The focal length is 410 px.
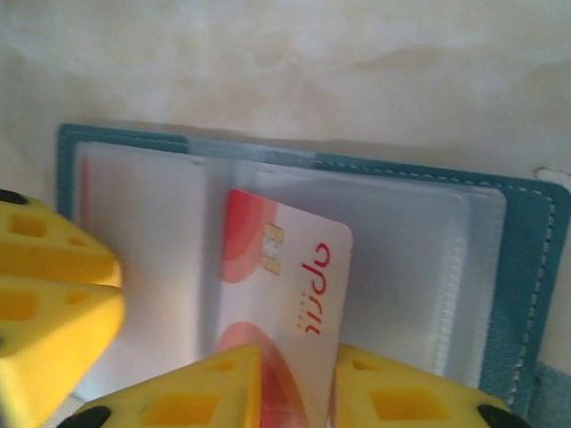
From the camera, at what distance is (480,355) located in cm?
9.4

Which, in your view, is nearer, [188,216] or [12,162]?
[188,216]

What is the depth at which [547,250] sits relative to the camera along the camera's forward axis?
0.288ft

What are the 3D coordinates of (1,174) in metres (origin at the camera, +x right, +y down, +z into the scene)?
(-0.120, -0.017, 0.172)

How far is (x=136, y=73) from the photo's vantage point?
0.445 ft

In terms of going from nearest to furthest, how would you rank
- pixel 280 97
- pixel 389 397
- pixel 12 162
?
pixel 389 397
pixel 280 97
pixel 12 162

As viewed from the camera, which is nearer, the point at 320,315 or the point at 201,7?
the point at 320,315

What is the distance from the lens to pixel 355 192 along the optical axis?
10.4cm

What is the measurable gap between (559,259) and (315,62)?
0.076 metres

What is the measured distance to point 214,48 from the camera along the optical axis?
0.400ft

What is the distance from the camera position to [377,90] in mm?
103

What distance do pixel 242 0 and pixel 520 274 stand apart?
0.339 feet

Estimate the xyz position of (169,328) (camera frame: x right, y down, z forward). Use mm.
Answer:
(-36, 36, 128)

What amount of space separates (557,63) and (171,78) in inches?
4.15

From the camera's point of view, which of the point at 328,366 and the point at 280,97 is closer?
the point at 328,366

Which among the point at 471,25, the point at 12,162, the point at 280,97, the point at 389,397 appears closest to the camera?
the point at 389,397

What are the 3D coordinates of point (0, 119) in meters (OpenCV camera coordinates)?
(-0.119, -0.040, 0.169)

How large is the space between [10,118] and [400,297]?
16.6cm

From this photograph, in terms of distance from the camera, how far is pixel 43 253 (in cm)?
11.8

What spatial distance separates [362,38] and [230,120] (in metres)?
0.044

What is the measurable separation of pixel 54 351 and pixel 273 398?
2.12 inches

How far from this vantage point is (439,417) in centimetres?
6.3

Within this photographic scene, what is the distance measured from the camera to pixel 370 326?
108mm
